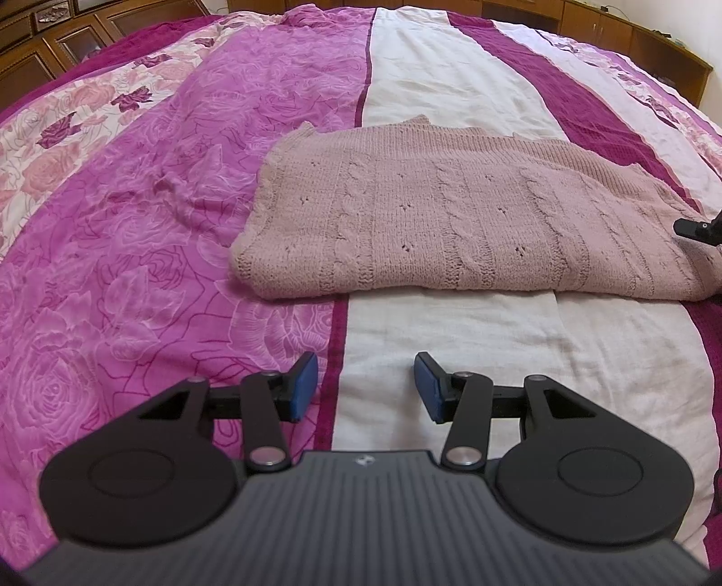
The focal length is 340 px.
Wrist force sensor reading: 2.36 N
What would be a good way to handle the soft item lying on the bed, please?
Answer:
Please grip it gently by an edge and lift slowly, so the fabric doesn't snag or stretch.
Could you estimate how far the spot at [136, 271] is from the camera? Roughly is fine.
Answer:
21 centimetres
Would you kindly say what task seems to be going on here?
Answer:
It looks as though a piece of knitwear is being folded on a bed.
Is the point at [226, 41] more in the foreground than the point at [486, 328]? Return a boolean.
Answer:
false
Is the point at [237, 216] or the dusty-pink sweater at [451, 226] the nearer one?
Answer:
the dusty-pink sweater at [451, 226]
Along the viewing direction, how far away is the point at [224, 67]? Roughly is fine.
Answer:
47 centimetres
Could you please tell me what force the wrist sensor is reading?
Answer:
2.36 N
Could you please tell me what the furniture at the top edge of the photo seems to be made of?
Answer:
Wood, it seems
